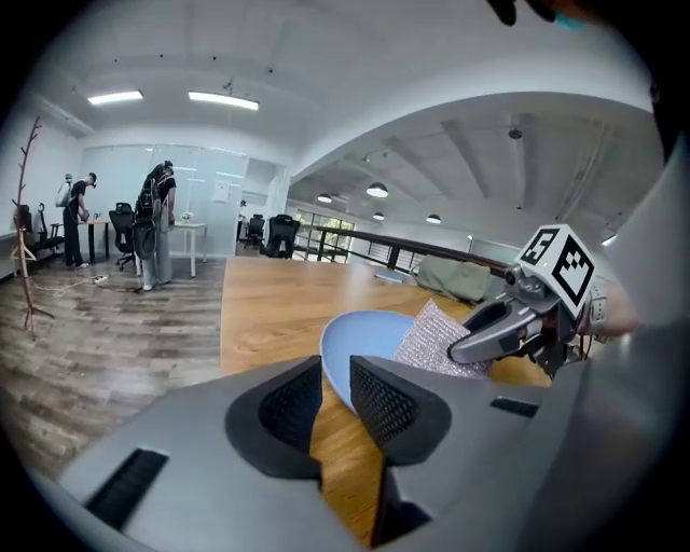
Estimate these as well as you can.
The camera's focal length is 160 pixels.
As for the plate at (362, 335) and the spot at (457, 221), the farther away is the spot at (457, 221).
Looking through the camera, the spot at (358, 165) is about four hundred sixty-four centimetres away.
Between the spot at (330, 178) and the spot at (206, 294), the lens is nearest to the spot at (206, 294).
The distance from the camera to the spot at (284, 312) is thirty-one centimetres.
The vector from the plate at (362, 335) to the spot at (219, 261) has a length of three hundred seventy-six centimetres.
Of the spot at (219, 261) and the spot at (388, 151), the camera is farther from the spot at (388, 151).
